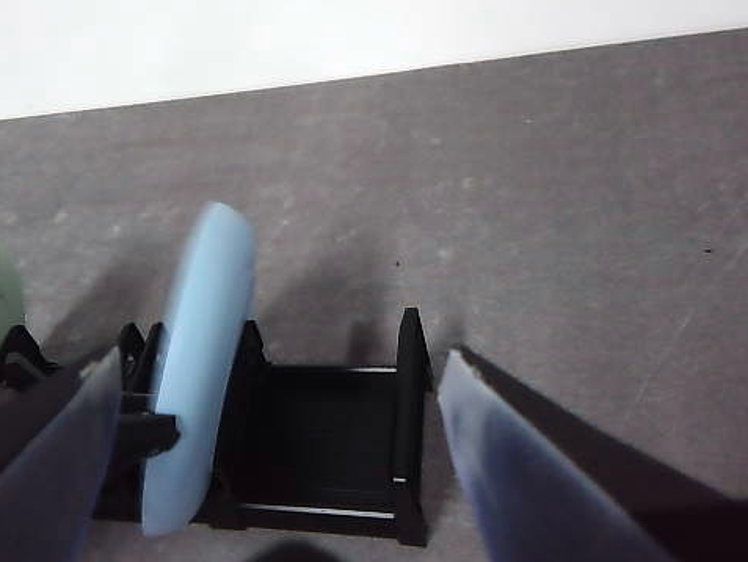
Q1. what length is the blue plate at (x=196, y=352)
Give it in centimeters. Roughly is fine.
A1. Approximately 18 cm.

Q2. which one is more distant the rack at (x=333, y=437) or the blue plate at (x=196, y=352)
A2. The rack.

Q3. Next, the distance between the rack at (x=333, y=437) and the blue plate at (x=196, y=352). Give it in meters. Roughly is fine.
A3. Approximately 0.18 m.

